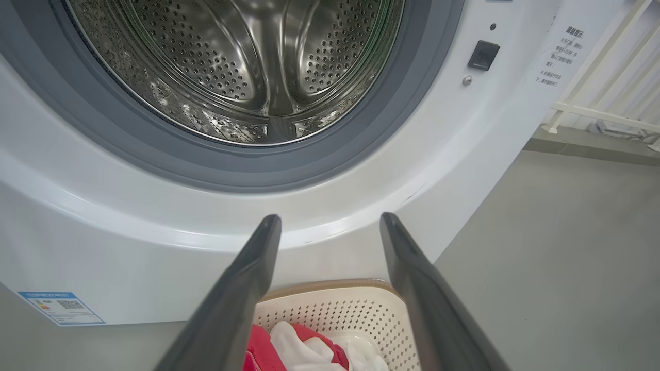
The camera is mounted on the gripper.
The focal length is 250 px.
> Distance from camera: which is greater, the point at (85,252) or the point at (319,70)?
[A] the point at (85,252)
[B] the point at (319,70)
B
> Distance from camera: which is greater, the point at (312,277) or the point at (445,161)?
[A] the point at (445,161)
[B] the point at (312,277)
B
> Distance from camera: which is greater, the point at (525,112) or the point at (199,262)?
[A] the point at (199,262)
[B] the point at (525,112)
A
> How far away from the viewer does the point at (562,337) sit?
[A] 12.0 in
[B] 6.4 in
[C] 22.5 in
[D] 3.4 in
C
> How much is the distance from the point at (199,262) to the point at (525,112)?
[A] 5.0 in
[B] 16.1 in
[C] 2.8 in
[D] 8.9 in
B
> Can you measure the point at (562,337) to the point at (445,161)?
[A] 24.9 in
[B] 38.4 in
A
